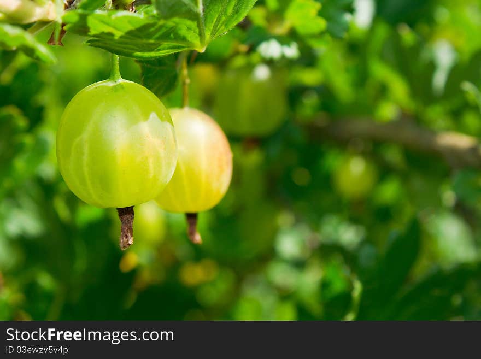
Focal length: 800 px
Let me check the distance from the green leaf @ x=132, y=33 to the gooseberry stem @ x=185, y=80.
0.033 metres
Pick the farther one: the spot at x=197, y=127 or the gooseberry @ x=116, y=147.
The spot at x=197, y=127
What's the distance from my viewpoint to the dried brown stem tip @ x=126, y=227?
0.133 metres
How far into the scene is the green leaf @ x=132, y=33, counting from the camera?
0.122 metres
